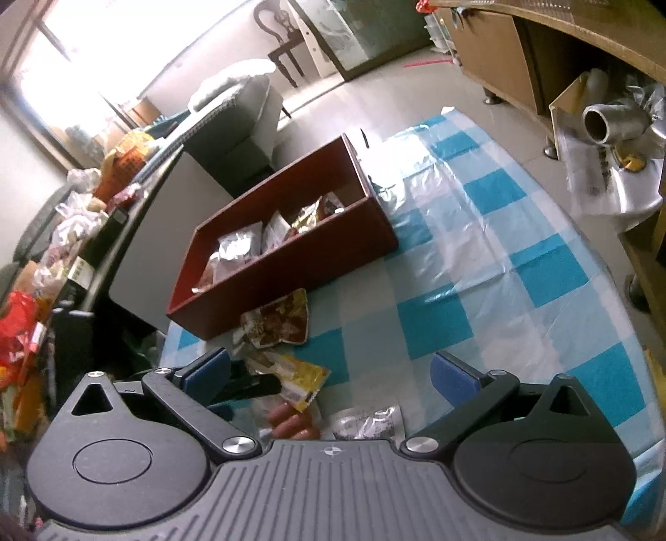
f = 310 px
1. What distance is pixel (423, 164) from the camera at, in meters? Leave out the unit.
0.37
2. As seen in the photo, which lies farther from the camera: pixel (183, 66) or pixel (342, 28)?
pixel (183, 66)
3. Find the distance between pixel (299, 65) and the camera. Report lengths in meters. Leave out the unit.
2.31
